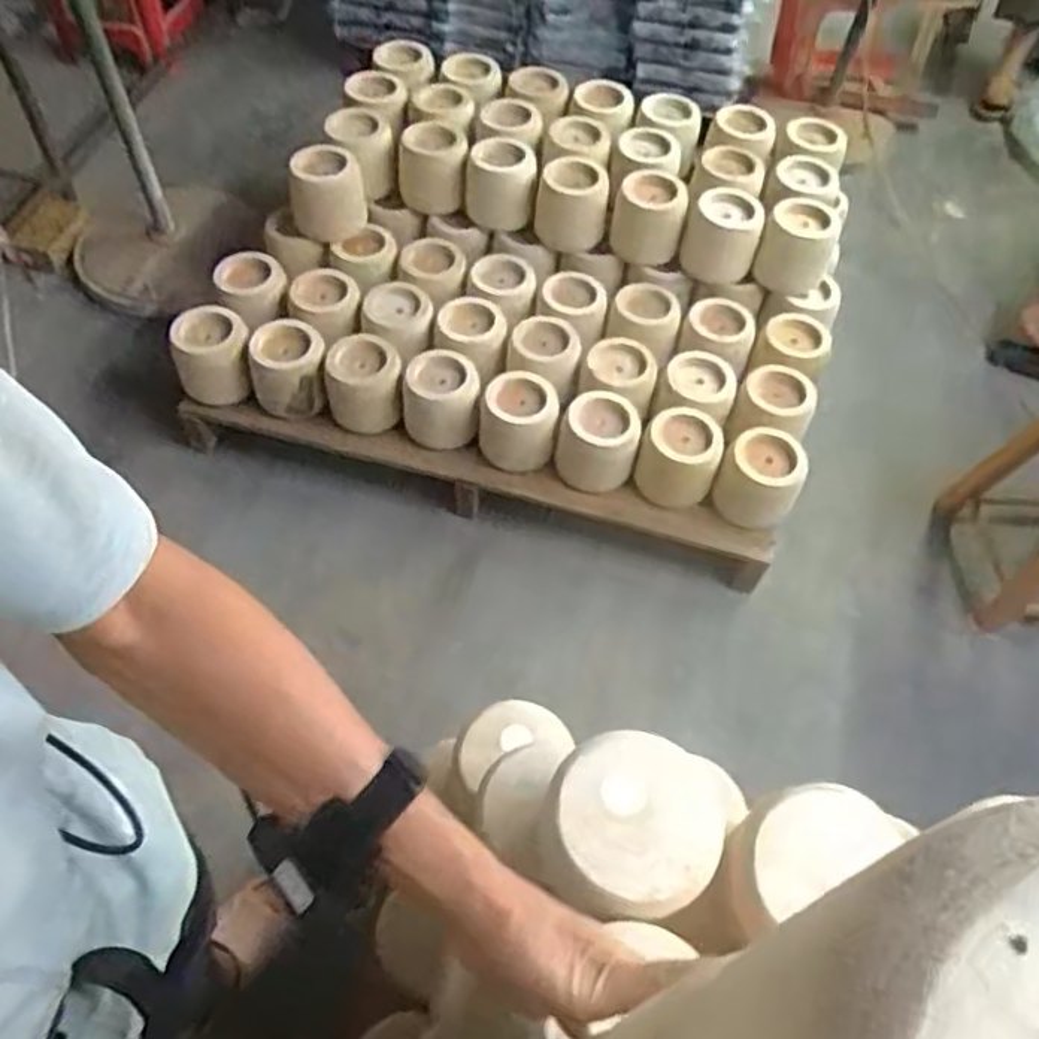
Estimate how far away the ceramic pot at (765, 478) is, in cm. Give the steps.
Edge pixels: (780, 430), (743, 528)
Physical size ≈ 17.9 cm
Size in pixels = √((780 - 743)² + (528 - 430)²) = 105 px
Focal length ≈ 830 px
Distance from the camera = focal length · physical size / size in pixels = 830 · 17.9 / 105 = 141.5 cm
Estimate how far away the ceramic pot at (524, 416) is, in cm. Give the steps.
Edge pixels: (518, 370), (518, 473)
Physical size ≈ 17.9 cm
Size in pixels = 473 - 370 = 103 px
Distance from the camera = focal length · physical size / size in pixels = 830 · 17.9 / 103 = 144.2 cm
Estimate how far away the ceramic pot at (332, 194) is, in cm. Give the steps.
Edge pixels: (327, 143), (327, 244)
Physical size ≈ 19.2 cm
Size in pixels = 244 - 143 = 101 px
Distance from the camera = focal length · physical size / size in pixels = 830 · 19.2 / 101 = 157.8 cm
